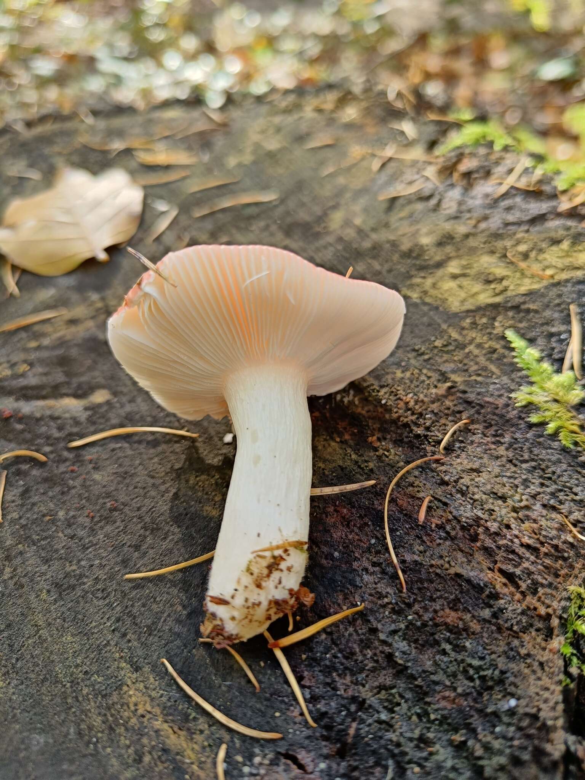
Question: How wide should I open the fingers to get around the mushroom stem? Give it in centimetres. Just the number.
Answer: 1.4

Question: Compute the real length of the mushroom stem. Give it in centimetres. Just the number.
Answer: 5.0

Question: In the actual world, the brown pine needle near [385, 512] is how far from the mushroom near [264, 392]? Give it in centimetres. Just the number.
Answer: 3.2

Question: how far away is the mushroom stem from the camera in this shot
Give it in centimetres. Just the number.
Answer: 11.3

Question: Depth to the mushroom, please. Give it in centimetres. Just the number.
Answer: 12.2

